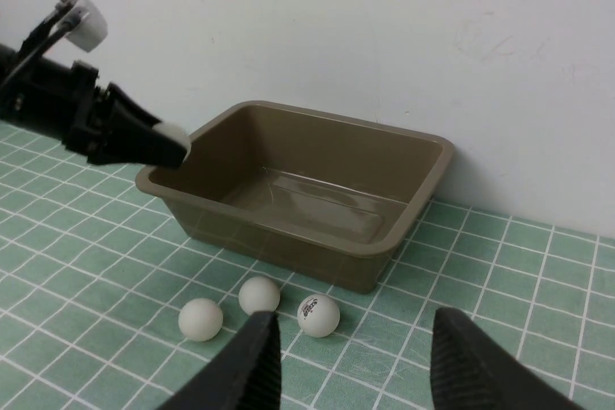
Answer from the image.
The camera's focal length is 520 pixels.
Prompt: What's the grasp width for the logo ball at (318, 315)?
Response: Around 41 mm, I'd say.

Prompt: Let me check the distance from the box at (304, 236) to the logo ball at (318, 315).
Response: That's roughly 75 mm.

